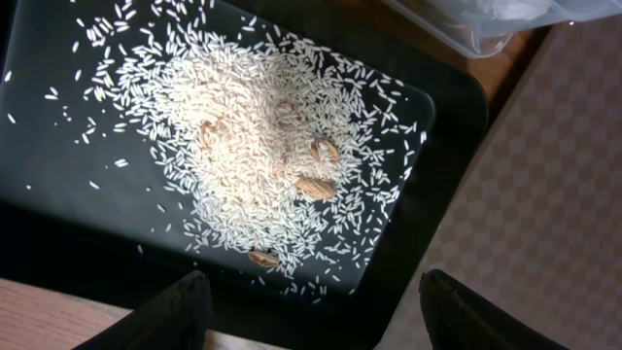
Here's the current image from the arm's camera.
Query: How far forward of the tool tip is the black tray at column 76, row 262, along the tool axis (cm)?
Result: 7.0
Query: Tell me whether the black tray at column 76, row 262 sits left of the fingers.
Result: Yes.
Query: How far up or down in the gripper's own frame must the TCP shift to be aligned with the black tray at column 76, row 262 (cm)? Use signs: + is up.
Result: -5.3
